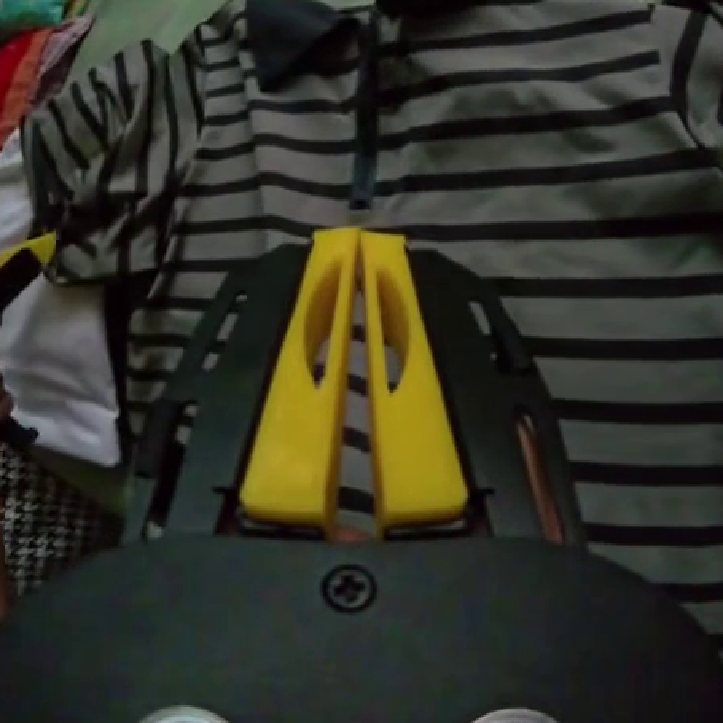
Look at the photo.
> Depth of pixel column 715, row 534 from the viewer in inches? Tell me briefly.
8.2 inches from the camera.
> What depth does the camera see pixel column 464, row 82 at in inches? Answer in a sentence.
I'd say 10.4 inches.
> Tell me the distance from the viewpoint to pixel column 585, row 433. I need it in inches. Tell me briefly.
Roughly 9.6 inches from the viewpoint.
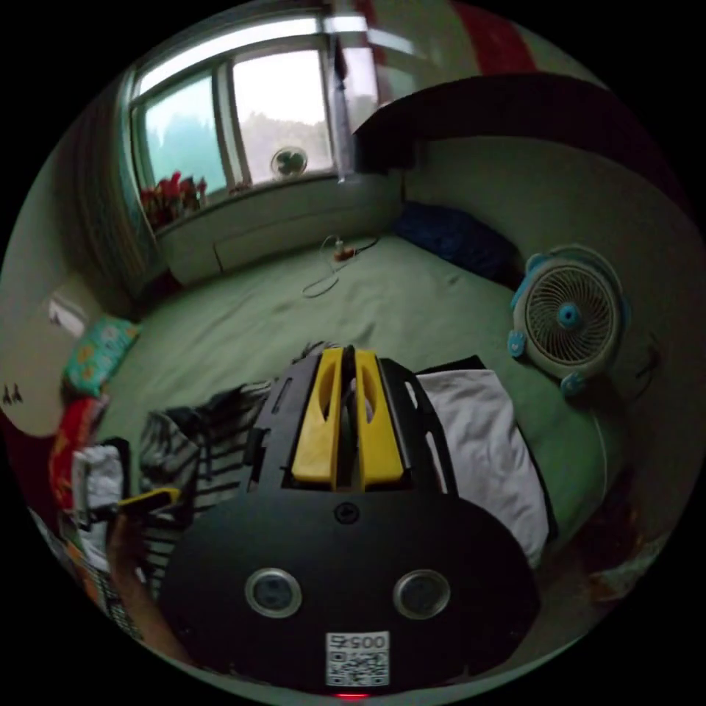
> Depth of pixel column 322, row 176 from the viewer in inches? Tell me briefly.
40.8 inches from the camera.
> What depth does the camera see pixel column 237, row 434 at in inches? Answer in a sentence.
I'd say 15.0 inches.
> Tell me the distance from the viewpoint to pixel column 463, row 388. I need it in inches. Tell me briefly.
Roughly 13.4 inches from the viewpoint.
